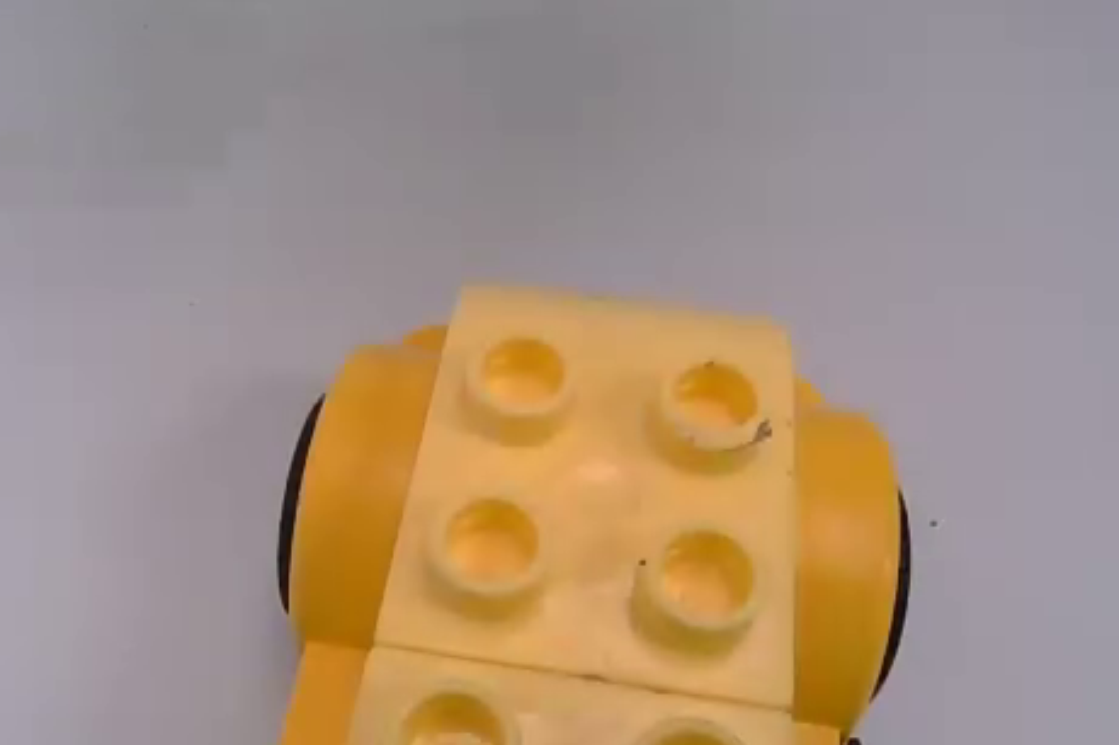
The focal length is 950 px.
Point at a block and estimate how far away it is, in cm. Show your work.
Location: (598, 518)
Edge pixels: (415, 464), (794, 518)
Size in pixels = √((794 − 415)² + (518 − 464)²) = 383 px
Real size ≈ 3.1 cm
Distance = focal length × real size / size in pixels = 950 × 3.1 / 383 = 7.7 cm
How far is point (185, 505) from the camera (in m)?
0.121
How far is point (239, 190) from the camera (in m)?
0.150
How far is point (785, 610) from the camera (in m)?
0.073
